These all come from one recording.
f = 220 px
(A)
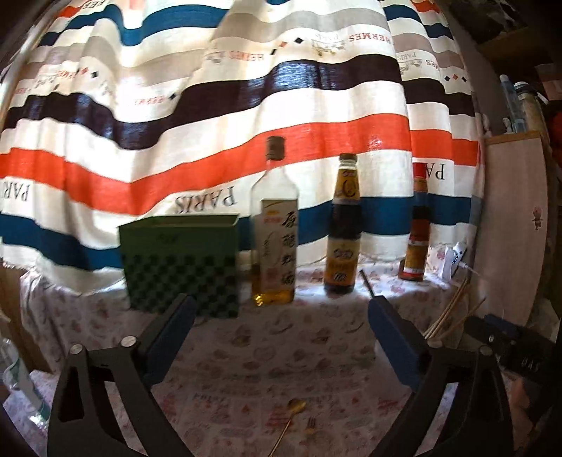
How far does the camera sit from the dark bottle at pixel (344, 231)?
13.7in.

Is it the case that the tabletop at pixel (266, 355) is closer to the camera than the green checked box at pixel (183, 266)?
No.

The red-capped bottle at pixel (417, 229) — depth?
15.0in.

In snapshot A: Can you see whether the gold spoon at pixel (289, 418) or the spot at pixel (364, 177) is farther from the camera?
The spot at pixel (364, 177).

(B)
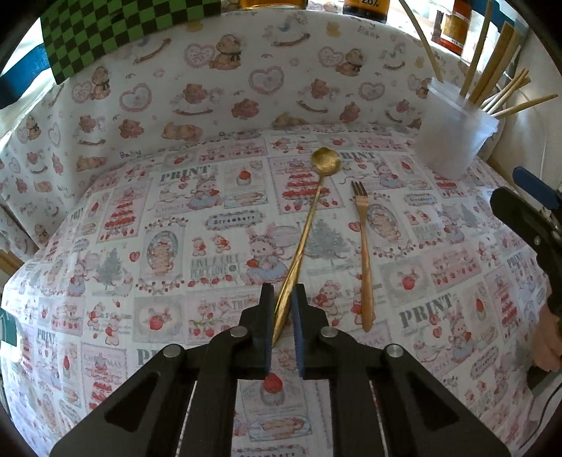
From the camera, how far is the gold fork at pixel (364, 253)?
5.7in.

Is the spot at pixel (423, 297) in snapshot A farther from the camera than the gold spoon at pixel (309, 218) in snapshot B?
Yes.

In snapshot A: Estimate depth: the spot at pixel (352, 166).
13.4in.

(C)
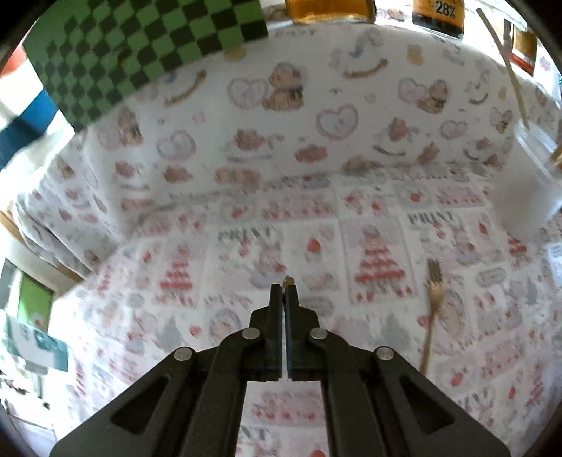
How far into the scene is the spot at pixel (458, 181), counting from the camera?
6.8in.

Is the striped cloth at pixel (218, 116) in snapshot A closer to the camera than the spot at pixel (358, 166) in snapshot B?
No.

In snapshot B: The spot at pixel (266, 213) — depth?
6.5in.

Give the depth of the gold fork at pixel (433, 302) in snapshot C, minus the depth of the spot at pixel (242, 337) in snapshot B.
2.0in.

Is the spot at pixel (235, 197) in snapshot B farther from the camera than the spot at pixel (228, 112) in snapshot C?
Yes.

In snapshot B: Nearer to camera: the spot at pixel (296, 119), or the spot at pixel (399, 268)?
The spot at pixel (399, 268).

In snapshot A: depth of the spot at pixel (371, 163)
12.7in.

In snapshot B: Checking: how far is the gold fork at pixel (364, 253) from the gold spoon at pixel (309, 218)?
1.9in.

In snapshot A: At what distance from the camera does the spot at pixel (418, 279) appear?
15.3in.

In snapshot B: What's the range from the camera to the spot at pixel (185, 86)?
6.2in.

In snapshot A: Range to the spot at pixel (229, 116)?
12.7in.

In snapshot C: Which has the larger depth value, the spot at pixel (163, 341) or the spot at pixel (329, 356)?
The spot at pixel (163, 341).

